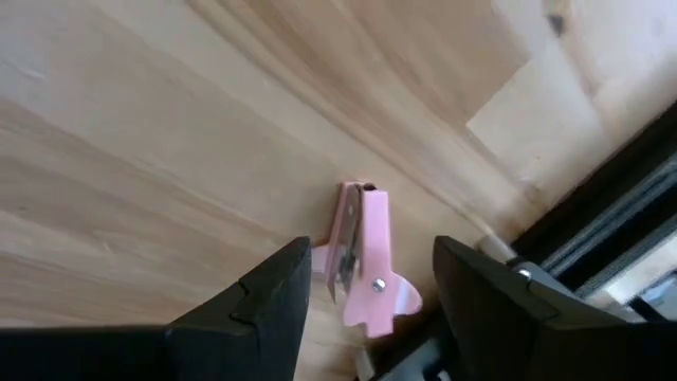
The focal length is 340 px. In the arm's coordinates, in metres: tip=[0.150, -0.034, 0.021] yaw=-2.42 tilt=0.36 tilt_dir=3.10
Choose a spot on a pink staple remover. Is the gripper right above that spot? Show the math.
Pink staple remover: at (351, 259)
Spot straight below the gripper: (358, 206)
Error right in the picture: about -0.004 m
Error up in the picture: about -0.021 m
Picture right, in the arm's axes = (cos(yaw), sin(yaw)) = (cos(-2.42), sin(-2.42)) = (-0.751, -0.661)
Picture up, in the arm's axes = (-sin(yaw), cos(yaw)) = (0.661, -0.751)
Move = error right * picture right + error up * picture up = -0.004 * (-0.751, -0.661) + (-0.021) * (0.661, -0.751) = (-0.011, 0.018) m
Target = tip + move = (0.150, -0.034) + (-0.011, 0.018) = (0.139, -0.016) m
Length of the move = sqrt((-0.011)^2 + 0.018^2) = 0.021 m
Lined up (within 0.02 m)? 0.021 >= 0.02, so no
